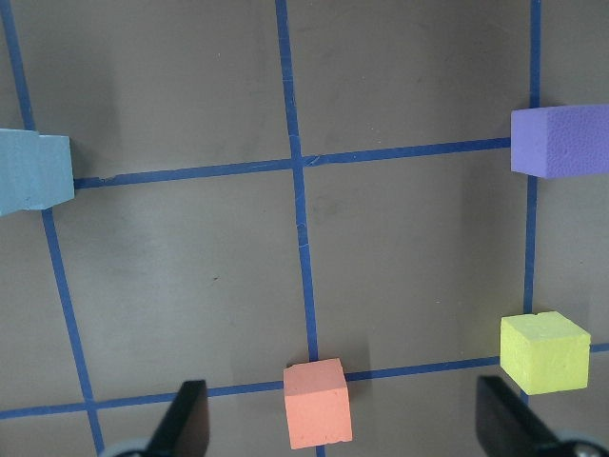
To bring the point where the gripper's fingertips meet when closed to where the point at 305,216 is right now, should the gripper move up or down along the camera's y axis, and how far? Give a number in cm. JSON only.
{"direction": "up", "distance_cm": 7.0}

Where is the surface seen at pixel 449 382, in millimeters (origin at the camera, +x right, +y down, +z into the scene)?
(159, 171, 493)

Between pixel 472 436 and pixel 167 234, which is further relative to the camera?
pixel 472 436

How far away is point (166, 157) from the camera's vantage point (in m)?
0.423

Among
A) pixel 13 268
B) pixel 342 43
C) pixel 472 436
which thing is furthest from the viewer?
pixel 472 436

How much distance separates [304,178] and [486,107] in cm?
19.0

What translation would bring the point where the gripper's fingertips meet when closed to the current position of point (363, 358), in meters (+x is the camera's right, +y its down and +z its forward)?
(0.050, 0.084, 0.321)

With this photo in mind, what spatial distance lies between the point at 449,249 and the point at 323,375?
0.600 ft

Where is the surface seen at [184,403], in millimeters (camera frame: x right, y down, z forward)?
(-35, 51, 128)

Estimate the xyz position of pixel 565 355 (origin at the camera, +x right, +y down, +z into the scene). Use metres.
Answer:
(0.250, 0.122, 0.425)

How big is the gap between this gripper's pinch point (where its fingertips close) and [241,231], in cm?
29.8

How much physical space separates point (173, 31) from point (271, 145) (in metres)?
0.133

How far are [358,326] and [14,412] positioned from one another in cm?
38.3

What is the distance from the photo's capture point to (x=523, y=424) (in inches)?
4.50

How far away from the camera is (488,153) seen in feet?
1.438

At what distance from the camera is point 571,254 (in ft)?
1.532

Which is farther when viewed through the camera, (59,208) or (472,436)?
(472,436)

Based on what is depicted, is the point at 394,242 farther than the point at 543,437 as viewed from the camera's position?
Yes

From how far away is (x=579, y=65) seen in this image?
1.389 feet

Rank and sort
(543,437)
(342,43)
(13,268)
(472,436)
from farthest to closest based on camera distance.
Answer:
(472,436) → (13,268) → (342,43) → (543,437)

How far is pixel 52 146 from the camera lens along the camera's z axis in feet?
1.266

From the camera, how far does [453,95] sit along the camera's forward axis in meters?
0.424

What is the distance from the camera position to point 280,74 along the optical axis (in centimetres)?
41.1

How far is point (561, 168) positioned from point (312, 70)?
23.7 centimetres

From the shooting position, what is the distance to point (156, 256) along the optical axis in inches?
17.47

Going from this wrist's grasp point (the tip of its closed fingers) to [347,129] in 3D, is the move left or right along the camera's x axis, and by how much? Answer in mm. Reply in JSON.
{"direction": "right", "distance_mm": 28}

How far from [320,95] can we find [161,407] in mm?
369
